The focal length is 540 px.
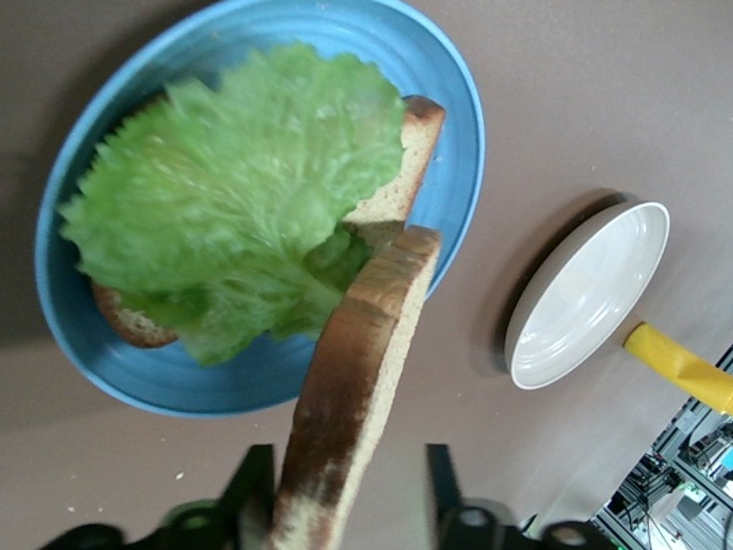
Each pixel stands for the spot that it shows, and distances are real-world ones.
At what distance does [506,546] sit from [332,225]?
0.114 meters

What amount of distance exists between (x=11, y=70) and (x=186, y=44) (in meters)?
0.051

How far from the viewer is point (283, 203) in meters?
0.176

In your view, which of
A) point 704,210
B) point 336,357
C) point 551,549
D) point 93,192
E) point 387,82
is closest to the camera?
point 551,549

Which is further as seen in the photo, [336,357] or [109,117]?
[109,117]

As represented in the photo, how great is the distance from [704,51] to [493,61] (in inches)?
8.96

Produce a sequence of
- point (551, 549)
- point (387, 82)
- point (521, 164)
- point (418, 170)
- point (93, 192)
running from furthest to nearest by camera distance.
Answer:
point (521, 164) > point (418, 170) > point (387, 82) > point (93, 192) > point (551, 549)

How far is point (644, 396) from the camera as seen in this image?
3.173 feet

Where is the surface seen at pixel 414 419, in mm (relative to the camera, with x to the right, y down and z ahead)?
(40, 122, 450)

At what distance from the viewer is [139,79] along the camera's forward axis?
16.1cm

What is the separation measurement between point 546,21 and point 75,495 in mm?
344

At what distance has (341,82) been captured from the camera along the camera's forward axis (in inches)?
6.72

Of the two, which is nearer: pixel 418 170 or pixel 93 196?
pixel 93 196

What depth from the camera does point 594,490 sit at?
1215 mm

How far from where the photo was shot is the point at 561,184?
37.4cm

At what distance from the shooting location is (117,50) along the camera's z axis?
0.570ft

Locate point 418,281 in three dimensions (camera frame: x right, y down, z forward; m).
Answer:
(0.015, 0.002, 0.152)

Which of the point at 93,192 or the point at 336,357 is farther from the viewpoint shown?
the point at 93,192

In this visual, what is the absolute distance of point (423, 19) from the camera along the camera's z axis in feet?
0.651

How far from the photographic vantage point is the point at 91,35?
6.57 inches

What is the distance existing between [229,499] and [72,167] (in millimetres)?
107

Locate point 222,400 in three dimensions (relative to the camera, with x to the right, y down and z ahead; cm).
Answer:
(-7.1, 6.2, 26.5)

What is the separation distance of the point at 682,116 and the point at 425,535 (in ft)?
1.762
